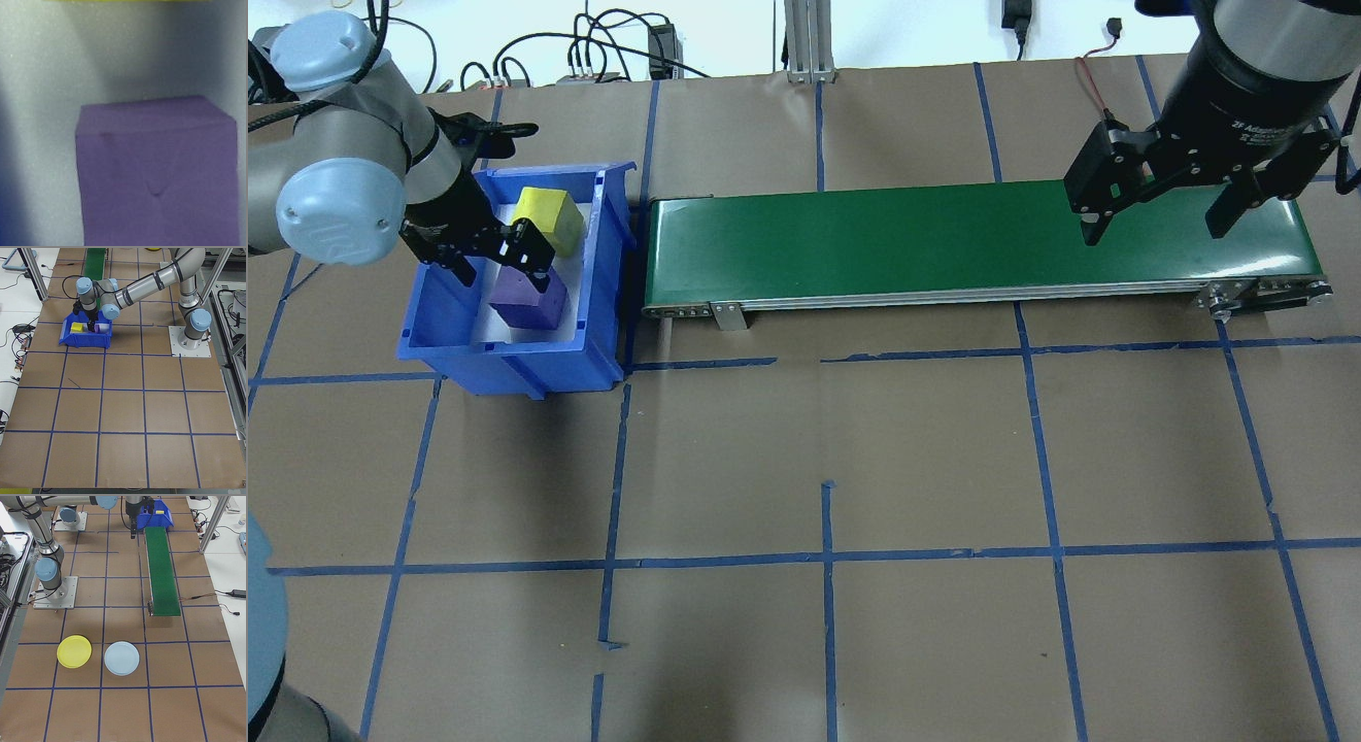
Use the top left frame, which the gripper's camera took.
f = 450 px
From where the camera stands, is the spot at pixel (58, 221) or the purple foam cube at pixel (158, 190) closer?
the purple foam cube at pixel (158, 190)
Let me know the depth of the spot at pixel (100, 84). Give it in centimeters.
about 22 centimetres
I'd like the distance from the camera to the spot at pixel (198, 41). Give it in centimeters.
about 22 centimetres
What is the depth value of the spot at pixel (87, 242) (centimeters)?
about 17 centimetres
quick check: the spot at pixel (230, 219) or the spot at pixel (43, 108) closer to cam?
the spot at pixel (230, 219)
